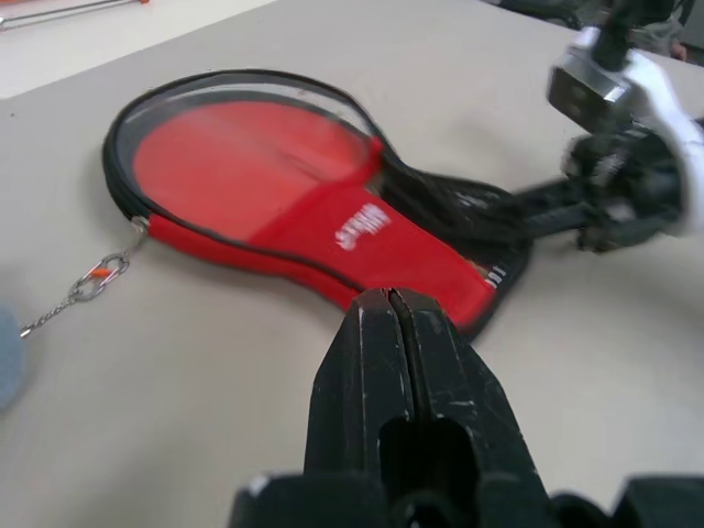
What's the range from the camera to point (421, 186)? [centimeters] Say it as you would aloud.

Twenty-seven centimetres.

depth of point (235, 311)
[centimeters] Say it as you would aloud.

Twenty-one centimetres.

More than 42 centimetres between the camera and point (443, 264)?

No.

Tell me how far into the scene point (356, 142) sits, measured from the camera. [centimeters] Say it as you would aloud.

Thirty-one centimetres.

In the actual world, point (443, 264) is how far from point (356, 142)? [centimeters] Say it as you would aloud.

Thirteen centimetres.

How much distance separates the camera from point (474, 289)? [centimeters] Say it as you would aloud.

Twenty-three centimetres.

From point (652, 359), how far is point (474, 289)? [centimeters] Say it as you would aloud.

Ten centimetres.

